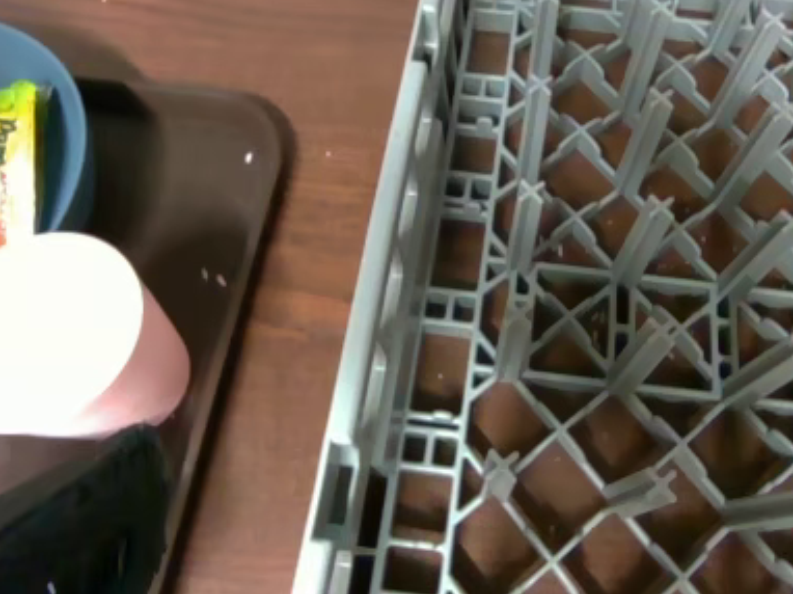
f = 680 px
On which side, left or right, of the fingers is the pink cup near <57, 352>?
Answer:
My answer: left.
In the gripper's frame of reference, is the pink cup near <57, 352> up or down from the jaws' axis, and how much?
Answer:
The gripper should go 68 mm down.
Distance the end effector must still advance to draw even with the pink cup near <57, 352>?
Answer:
129 mm or so.
